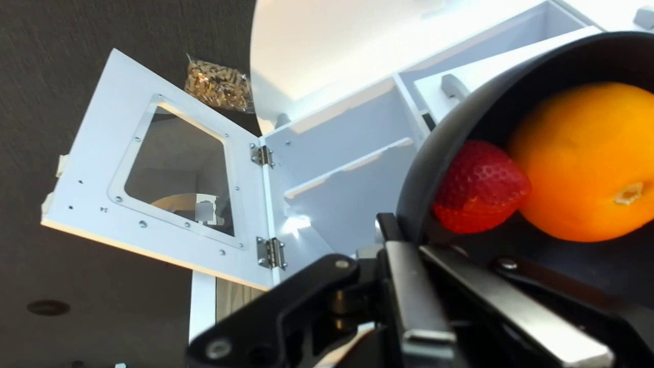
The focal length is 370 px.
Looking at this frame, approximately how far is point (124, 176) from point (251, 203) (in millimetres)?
184

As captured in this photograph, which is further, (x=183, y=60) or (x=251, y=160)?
(x=183, y=60)

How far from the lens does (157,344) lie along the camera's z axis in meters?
3.01

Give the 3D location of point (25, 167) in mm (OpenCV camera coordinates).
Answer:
(-1274, -76, 1575)

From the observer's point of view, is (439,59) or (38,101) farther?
(38,101)

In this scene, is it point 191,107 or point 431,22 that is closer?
point 191,107

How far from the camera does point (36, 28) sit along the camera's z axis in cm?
119.9

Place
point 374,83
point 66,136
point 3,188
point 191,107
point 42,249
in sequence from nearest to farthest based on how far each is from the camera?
point 191,107
point 374,83
point 66,136
point 3,188
point 42,249

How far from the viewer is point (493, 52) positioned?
613mm

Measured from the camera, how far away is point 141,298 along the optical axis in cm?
247.0

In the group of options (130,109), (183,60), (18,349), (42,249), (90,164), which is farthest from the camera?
(18,349)

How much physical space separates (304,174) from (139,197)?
33.3cm

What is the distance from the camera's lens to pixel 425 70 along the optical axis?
60.9 centimetres

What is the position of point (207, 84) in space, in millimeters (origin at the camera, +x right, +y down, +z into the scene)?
(-440, -371, 1364)

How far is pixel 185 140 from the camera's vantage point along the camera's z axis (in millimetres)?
515

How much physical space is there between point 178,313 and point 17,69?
194.4cm

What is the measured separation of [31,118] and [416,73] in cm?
150.7

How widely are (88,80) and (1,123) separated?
0.40 m

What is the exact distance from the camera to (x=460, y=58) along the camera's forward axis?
2.001 feet

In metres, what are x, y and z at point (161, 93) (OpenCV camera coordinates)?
(-0.236, -0.131, 0.528)

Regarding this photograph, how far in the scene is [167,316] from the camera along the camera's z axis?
2717 millimetres

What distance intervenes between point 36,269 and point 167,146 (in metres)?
2.17

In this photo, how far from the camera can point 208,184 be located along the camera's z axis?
50.2 cm
